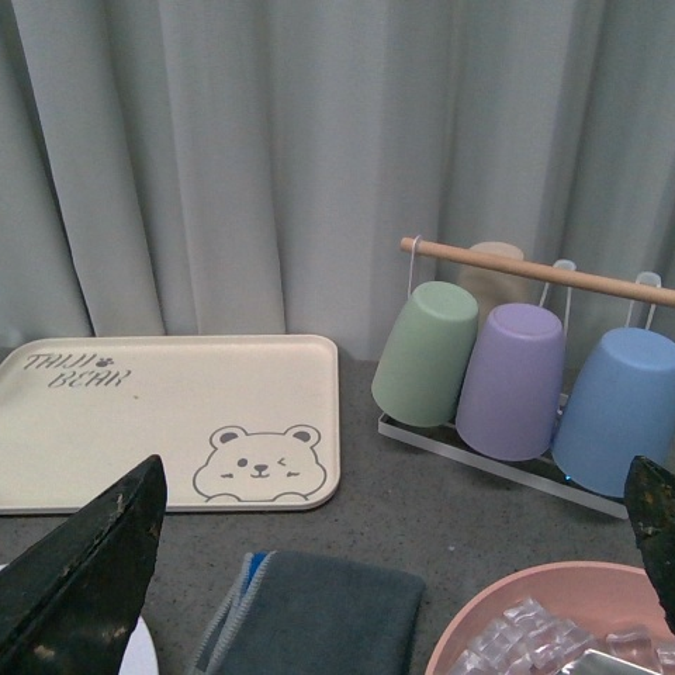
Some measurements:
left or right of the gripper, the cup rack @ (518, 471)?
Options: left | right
right
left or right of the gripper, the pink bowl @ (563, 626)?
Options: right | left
right
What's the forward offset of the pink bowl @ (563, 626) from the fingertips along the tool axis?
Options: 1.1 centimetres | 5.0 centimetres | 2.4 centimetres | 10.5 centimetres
10.5 centimetres
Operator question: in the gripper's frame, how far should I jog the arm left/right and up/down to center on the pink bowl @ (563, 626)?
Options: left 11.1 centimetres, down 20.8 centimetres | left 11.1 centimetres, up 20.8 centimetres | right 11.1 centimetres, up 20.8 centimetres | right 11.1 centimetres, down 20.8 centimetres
right 11.1 centimetres, down 20.8 centimetres
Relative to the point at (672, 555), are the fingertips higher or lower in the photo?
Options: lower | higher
higher
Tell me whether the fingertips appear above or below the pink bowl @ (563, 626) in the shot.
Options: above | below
above
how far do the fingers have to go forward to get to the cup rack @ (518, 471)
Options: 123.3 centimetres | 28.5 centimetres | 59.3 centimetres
28.5 centimetres
